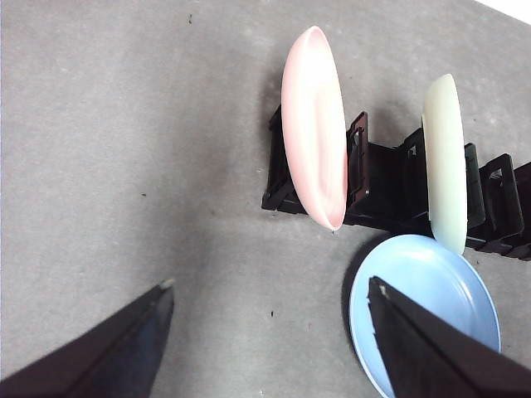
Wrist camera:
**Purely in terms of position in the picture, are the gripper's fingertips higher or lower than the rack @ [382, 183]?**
In the picture, the gripper's fingertips appear lower than the rack @ [382, 183].

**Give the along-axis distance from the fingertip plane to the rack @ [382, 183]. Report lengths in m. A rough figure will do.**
I'd say 0.36 m.

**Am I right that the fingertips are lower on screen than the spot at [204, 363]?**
No.

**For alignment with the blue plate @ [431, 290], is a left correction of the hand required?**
no

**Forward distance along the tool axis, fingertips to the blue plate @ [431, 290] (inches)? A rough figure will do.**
11 in or so.

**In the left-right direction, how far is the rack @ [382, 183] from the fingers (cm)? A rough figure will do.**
Roughly 14 cm to the right for the rack @ [382, 183].

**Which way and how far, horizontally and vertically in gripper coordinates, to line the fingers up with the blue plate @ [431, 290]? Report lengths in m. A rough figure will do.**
To line the gripper up with the blue plate @ [431, 290] in its own frame, it should move 0.19 m to the right and 0.19 m down.

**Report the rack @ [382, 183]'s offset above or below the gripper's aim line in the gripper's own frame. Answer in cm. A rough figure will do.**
The up/down offset of the rack @ [382, 183] from the tool axis, in the tool frame, is 8 cm down.

